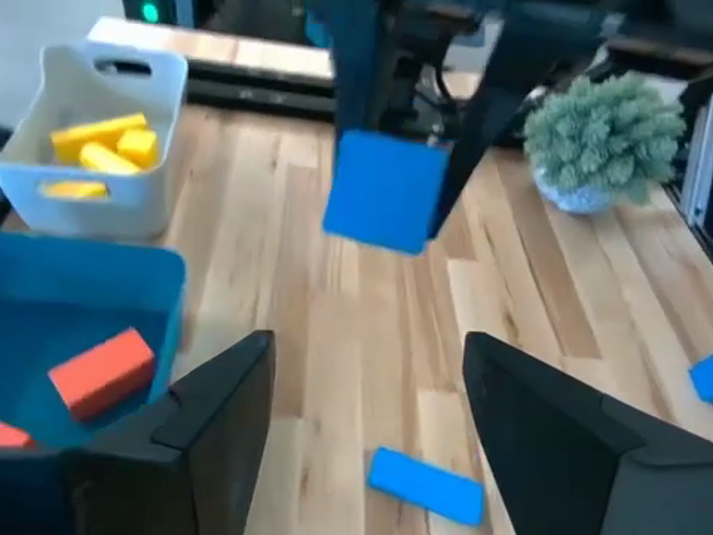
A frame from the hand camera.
Distance from camera: which is greater, the white bin near [161, 193] or the point at [69, 250]?
Answer: The white bin near [161, 193].
Along the viewing direction, how far away is the point at [536, 436]?
Answer: 0.078 meters.
Do you think the point at [544, 427] or the point at [597, 192] is closer to the camera?
Answer: The point at [544, 427].
